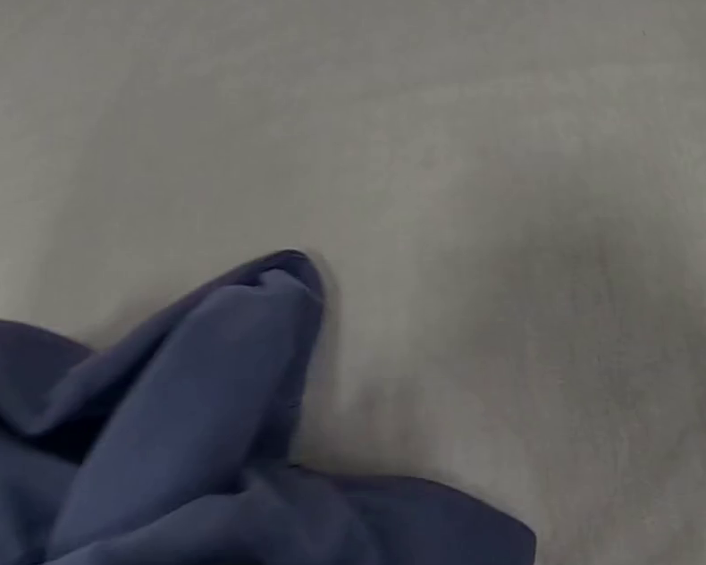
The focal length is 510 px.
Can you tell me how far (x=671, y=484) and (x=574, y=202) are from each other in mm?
110

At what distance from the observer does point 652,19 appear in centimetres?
21.5

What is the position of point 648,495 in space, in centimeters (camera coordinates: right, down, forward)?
(8.8, 6.6, 12.8)

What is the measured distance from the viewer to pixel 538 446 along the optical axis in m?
0.146

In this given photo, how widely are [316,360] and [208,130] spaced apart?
0.471 feet

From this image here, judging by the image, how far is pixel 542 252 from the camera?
174 millimetres

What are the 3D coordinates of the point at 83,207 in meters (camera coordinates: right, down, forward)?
(-0.151, -0.041, 0.261)

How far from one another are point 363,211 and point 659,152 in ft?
0.409

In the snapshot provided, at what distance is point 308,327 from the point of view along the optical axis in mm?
183

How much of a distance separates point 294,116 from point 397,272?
10.4 cm

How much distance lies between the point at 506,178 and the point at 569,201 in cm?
2.7

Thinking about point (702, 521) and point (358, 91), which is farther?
point (358, 91)

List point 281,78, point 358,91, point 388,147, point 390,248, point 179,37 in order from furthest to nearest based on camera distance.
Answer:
point 179,37, point 281,78, point 358,91, point 388,147, point 390,248

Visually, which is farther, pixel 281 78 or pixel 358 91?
pixel 281 78

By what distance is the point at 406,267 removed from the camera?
0.613 ft

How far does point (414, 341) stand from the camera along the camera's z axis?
173 millimetres

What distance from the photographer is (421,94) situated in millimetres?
226

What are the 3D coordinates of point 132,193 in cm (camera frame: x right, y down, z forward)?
(-11.6, -4.6, 25.2)

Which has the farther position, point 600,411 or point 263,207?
point 263,207

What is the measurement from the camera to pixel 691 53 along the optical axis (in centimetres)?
19.7

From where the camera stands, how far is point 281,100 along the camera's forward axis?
0.823ft

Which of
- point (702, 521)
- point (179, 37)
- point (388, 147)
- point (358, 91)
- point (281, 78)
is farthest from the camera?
point (179, 37)

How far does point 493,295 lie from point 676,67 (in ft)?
0.496
